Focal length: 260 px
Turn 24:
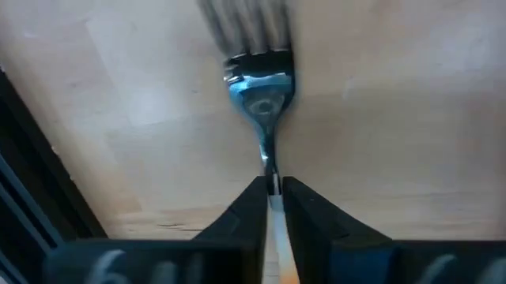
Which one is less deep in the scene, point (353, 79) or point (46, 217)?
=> point (353, 79)
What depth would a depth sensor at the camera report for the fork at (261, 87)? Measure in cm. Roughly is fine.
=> 9 centimeters
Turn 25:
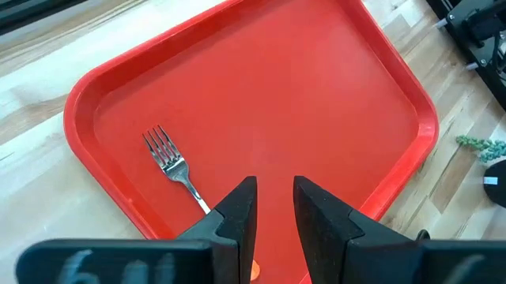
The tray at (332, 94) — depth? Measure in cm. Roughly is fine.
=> 38 centimeters
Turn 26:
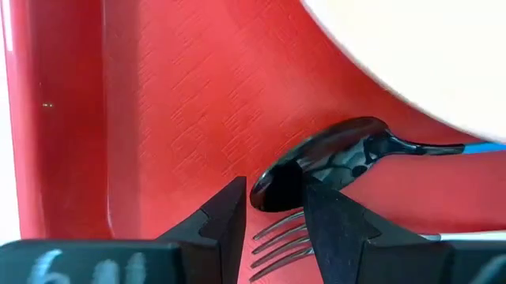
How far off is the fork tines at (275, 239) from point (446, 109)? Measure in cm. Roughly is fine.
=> 8 centimeters
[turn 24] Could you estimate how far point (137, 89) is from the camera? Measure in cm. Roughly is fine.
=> 10 centimeters
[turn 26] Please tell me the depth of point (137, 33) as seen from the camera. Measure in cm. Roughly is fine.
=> 10 centimeters
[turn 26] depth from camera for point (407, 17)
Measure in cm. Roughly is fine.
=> 10 centimeters
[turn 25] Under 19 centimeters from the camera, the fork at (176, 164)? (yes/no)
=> no
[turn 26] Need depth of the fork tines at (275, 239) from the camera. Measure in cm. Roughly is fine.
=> 12 centimeters
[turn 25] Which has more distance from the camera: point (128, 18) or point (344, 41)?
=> point (344, 41)
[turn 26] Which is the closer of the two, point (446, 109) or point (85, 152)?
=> point (446, 109)
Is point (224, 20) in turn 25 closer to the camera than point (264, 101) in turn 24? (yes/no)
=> no
